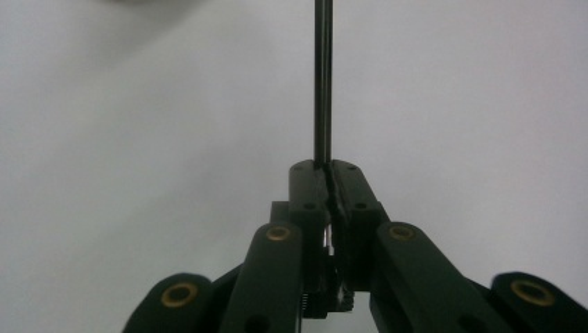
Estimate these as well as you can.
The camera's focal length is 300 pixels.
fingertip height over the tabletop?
roughly 4 centimetres
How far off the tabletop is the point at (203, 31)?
roughly 0 centimetres
